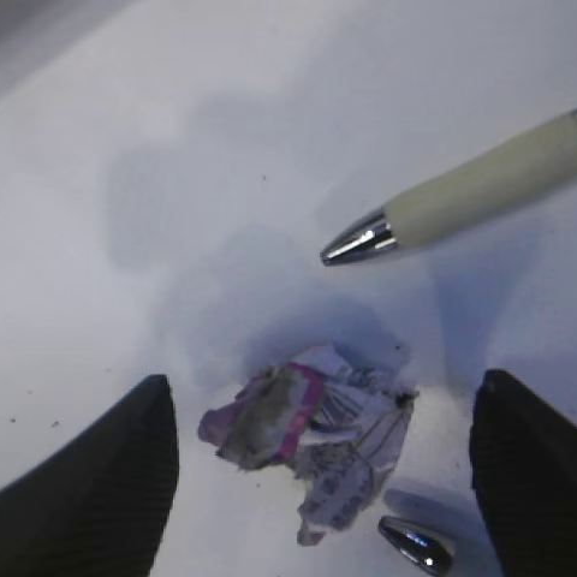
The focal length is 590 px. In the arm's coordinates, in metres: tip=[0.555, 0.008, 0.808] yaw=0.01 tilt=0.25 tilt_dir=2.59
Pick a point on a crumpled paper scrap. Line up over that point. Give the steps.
Crumpled paper scrap: pixel (307, 434)
Spot straight below the gripper: (320, 389)
Error right in the image ≈ -0.001 m
Error up in the image ≈ -0.004 m
Image right, in the arm's axes = (cos(yaw), sin(yaw)) = (cos(0.01), sin(0.01)) = (1.000, 0.010)
Image up, in the arm's axes = (-sin(yaw), cos(yaw)) = (-0.010, 1.000)
Move = error right × image right + error up × image up = -0.001 × (1.000, 0.010) + (-0.004) × (-0.010, 1.000) = (-0.001, -0.004) m
Target = tip + move = (0.555, 0.008) + (-0.001, -0.004) = (0.554, 0.004) m
Length of the move = √((-0.001)² + (-0.004)²) = 0.004 m
Lined up to begin with (within 0.02 m)? 0.004 < 0.02, so yes
